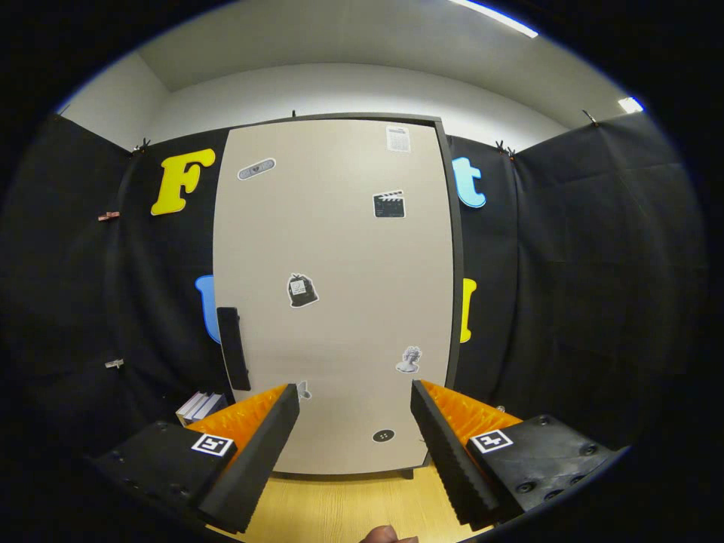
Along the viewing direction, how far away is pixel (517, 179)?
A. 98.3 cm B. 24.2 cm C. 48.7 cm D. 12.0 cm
A
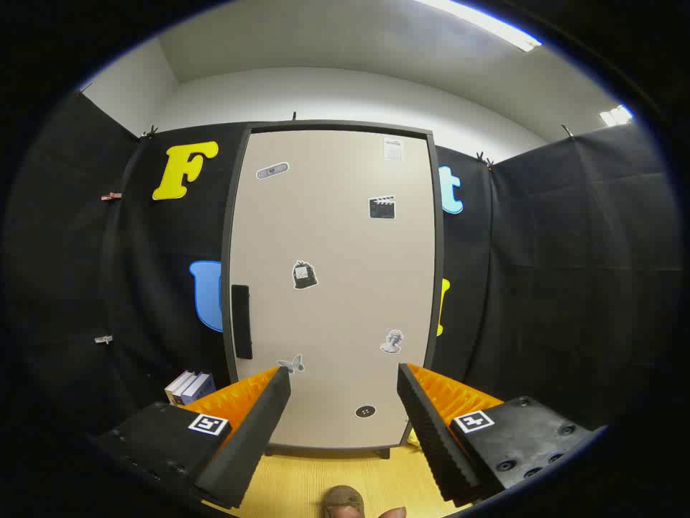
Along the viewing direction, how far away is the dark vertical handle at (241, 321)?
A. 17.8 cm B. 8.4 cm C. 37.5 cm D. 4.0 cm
C
